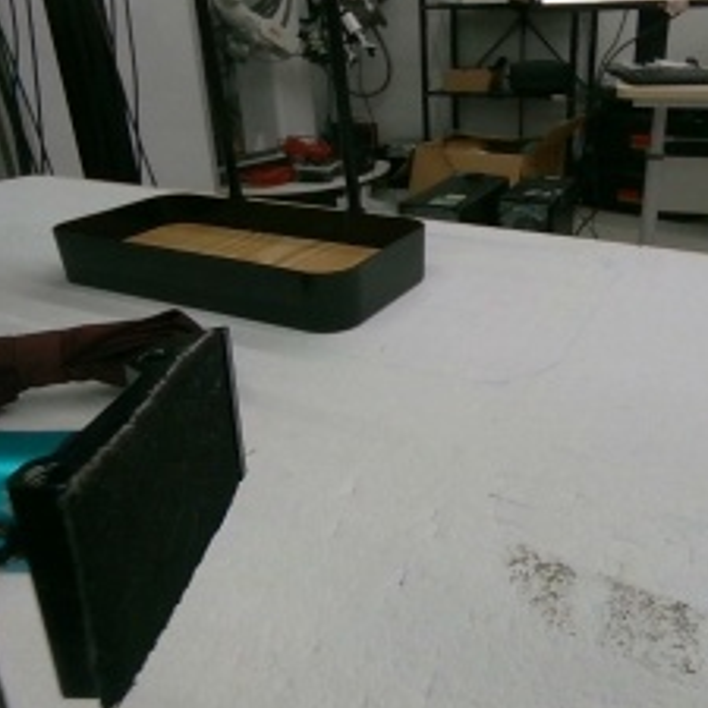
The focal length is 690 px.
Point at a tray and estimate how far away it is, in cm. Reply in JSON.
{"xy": [243, 240], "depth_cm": 42.4}
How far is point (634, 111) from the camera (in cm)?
270.9
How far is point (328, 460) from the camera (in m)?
0.23
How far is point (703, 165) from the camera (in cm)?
180.8
